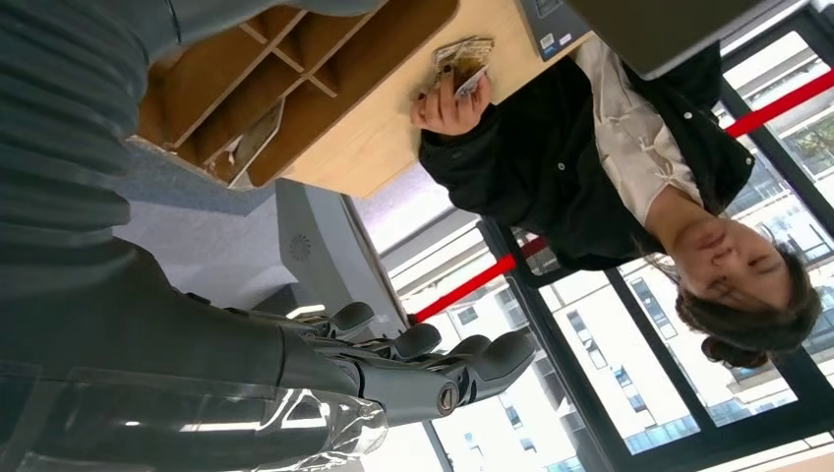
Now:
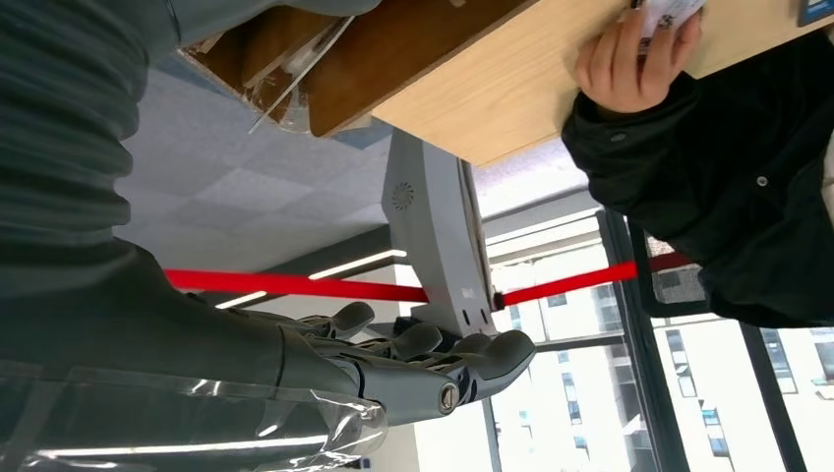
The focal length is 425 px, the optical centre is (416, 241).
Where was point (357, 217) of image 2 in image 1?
[257, 284]
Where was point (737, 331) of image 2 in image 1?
[615, 296]
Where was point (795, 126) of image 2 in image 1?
[570, 125]
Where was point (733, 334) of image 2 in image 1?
[610, 299]
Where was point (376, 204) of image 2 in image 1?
[273, 265]
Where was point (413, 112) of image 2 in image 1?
[302, 166]
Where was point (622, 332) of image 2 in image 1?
[527, 325]
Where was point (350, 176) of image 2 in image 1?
[241, 244]
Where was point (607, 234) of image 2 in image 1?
[488, 239]
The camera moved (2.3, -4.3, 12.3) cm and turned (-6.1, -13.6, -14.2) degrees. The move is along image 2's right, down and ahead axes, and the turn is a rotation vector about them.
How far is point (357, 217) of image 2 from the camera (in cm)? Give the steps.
Same point in image 1: (257, 284)
Lens distortion: small
Corrected for the turn = (257, 284) rotated by (6.1, 13.6, 14.2) degrees = (364, 212)
Shift in x = 364 - 357 = 7 px, too small to triangulate
Depth ~ 299.9 cm
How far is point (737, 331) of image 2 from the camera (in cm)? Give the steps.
Same point in image 1: (615, 296)
Lens distortion: small
Corrected for the turn = (615, 296) rotated by (6.1, 13.6, 14.2) degrees = (733, 323)
Shift in y = 323 - 331 = -8 px, too small to triangulate
Depth ~ 283.2 cm
